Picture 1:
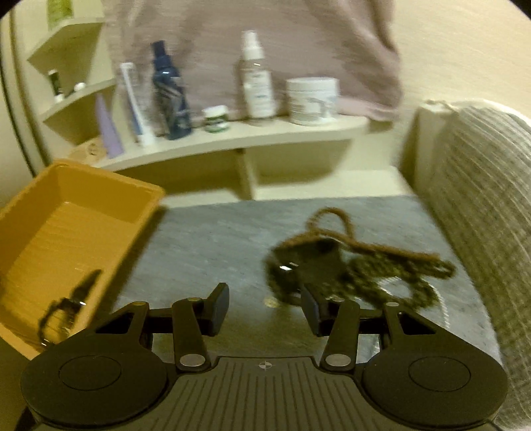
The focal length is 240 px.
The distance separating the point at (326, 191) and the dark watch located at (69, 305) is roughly fourteen inches.
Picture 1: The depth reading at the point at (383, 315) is three inches.
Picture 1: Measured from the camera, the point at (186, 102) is twelve inches away.
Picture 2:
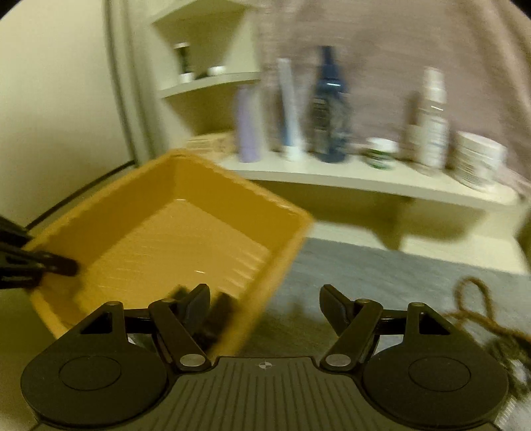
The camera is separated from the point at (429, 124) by eight inches.
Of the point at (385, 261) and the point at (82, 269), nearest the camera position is the point at (82, 269).
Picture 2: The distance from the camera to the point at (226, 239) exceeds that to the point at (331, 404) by eleven inches.
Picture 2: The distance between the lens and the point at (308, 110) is twelve inches.
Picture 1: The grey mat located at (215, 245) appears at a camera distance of eleven inches.
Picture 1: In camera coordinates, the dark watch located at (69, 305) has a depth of seven inches.
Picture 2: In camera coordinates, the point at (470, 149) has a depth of seven inches.
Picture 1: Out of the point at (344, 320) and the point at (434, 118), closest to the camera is the point at (344, 320).
